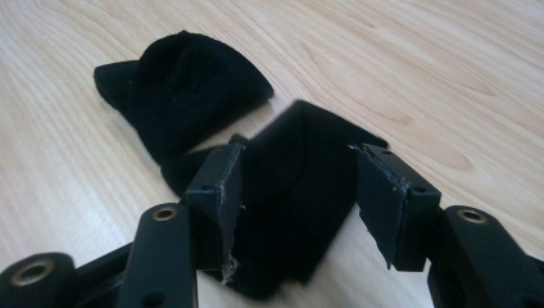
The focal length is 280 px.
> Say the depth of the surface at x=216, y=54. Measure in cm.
15.8
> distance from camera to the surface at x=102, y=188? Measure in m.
0.155
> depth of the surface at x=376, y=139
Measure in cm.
16.7
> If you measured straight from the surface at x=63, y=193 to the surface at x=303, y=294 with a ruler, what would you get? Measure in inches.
5.5
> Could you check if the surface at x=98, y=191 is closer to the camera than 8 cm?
No.
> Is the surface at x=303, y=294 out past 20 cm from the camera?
No.
